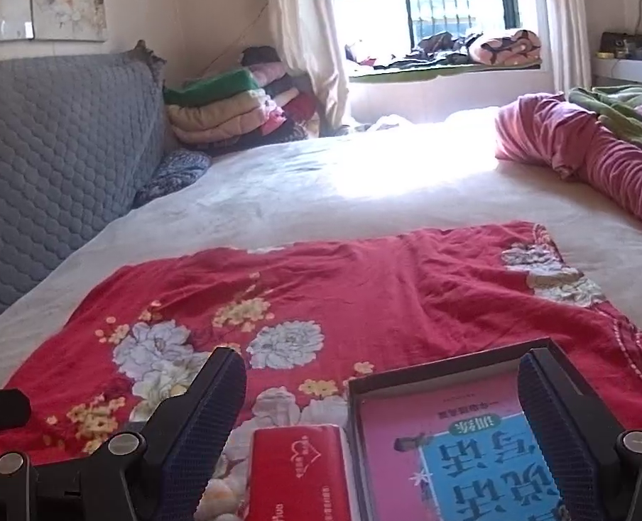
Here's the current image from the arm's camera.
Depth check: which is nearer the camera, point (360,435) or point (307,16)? Point (360,435).
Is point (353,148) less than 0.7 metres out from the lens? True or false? False.
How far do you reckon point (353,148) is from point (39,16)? 1.35 metres.
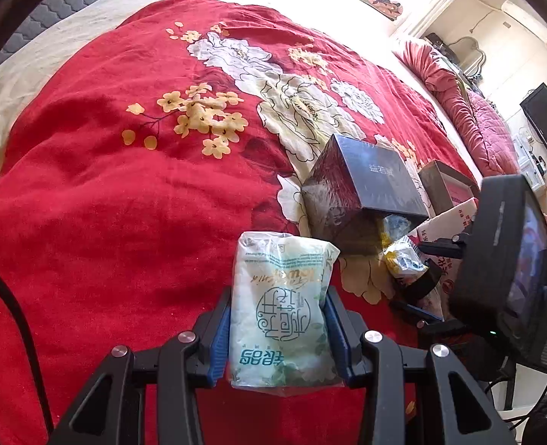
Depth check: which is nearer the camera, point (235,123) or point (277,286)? Point (277,286).
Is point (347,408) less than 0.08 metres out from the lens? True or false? False.
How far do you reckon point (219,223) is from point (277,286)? 0.08 metres.
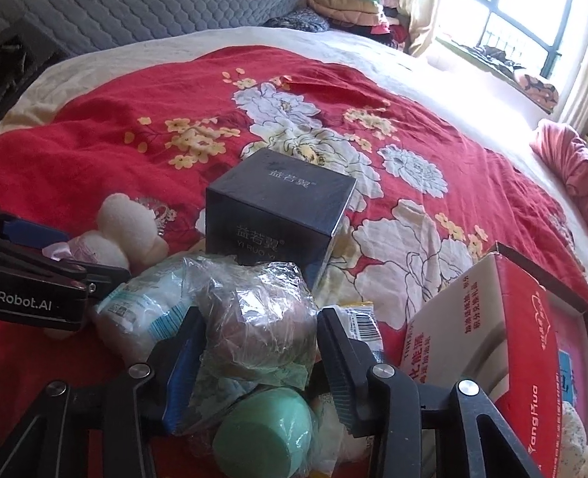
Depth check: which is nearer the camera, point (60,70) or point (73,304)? Point (73,304).
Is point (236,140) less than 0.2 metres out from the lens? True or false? False.
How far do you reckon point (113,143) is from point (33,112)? 0.19 metres.
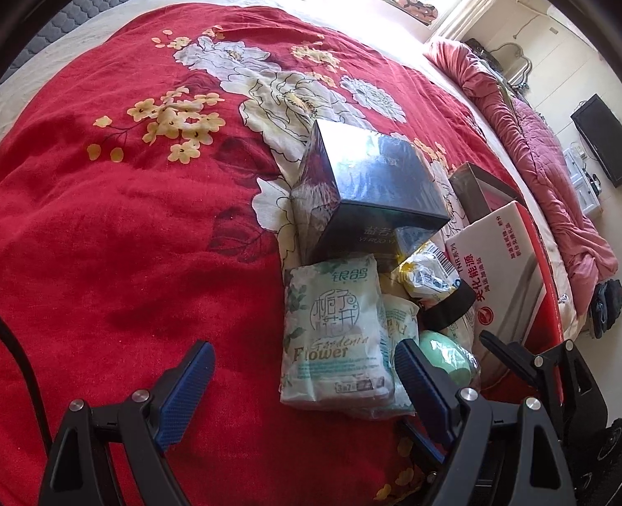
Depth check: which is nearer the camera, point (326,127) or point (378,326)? Point (378,326).
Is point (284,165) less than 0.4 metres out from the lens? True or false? True.
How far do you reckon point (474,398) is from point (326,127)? 0.15 metres.
